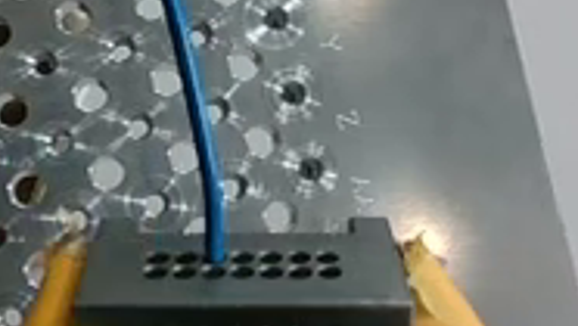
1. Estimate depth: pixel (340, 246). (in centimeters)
~11.2 centimeters
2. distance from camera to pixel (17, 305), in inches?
~8.8 inches
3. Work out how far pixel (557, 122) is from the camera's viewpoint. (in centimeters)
~26.0 centimeters
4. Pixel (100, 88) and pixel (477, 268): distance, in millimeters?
~107 millimeters
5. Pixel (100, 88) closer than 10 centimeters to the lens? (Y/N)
N
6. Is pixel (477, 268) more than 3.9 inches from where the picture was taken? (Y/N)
Y
